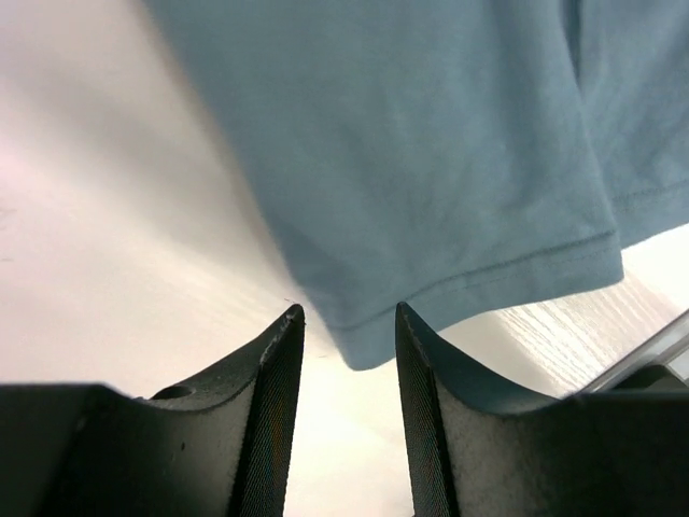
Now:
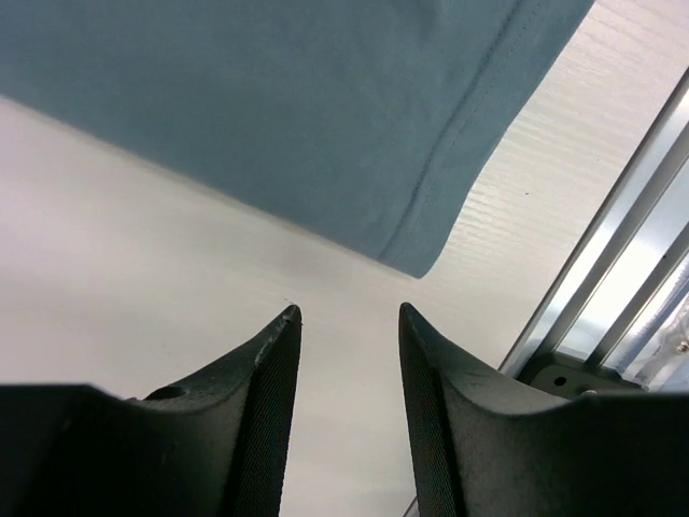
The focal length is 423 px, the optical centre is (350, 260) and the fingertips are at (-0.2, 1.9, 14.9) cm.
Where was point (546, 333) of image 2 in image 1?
[662, 351]
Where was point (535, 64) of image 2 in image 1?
out of view
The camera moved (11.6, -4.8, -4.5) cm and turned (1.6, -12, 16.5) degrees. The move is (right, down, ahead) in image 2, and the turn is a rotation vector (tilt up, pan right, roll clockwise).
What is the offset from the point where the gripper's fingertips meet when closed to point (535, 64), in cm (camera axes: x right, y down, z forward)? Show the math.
In image 1: out of view, so can't triangulate
Estimated depth ≈ 16.7 cm
Right of the camera = (x - centre x) * depth / focal length = (535 - 350) * 16.7 / 423 = 7.3 cm
Down from the camera = (y - centre y) * depth / focal length = (64 - 260) * 16.7 / 423 = -7.7 cm
Offset = (right, down, depth) - fingertips = (7.3, -7.7, 16.7) - (-0.2, 1.9, 14.9) = (7.5, -9.6, 1.8) cm
If I closed now, would that point be between the fingertips? no
